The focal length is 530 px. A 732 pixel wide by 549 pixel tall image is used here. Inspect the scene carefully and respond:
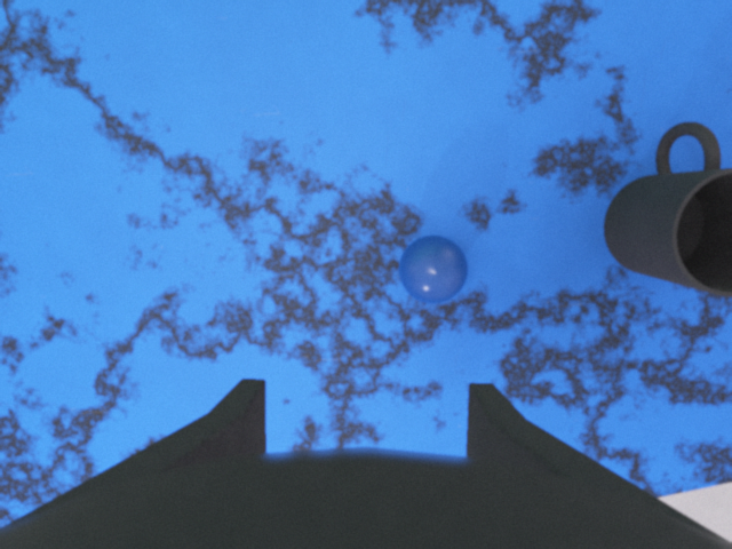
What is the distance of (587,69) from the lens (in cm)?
44.4

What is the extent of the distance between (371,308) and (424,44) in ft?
0.748

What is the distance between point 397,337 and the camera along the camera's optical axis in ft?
1.564

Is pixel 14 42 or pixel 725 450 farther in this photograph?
pixel 725 450

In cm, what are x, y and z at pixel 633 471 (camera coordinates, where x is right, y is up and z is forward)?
(24.8, -18.3, 49.4)

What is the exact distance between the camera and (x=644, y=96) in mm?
447

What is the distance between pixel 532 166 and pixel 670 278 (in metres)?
0.141

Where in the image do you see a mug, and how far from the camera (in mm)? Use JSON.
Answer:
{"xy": [658, 213], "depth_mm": 378}

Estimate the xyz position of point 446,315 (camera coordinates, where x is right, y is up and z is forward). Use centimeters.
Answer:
(7.2, -3.6, 47.4)

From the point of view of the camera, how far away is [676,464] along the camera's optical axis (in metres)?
0.493

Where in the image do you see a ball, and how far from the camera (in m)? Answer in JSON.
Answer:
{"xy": [432, 269], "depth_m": 0.411}

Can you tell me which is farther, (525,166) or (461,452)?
(461,452)

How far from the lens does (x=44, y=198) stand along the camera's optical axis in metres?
0.461

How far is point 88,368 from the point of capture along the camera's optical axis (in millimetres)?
482

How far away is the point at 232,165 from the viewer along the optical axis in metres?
0.456

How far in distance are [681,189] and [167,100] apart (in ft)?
1.323

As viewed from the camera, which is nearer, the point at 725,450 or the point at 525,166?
the point at 525,166

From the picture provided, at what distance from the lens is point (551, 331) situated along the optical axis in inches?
18.71

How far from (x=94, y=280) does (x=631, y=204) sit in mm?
458
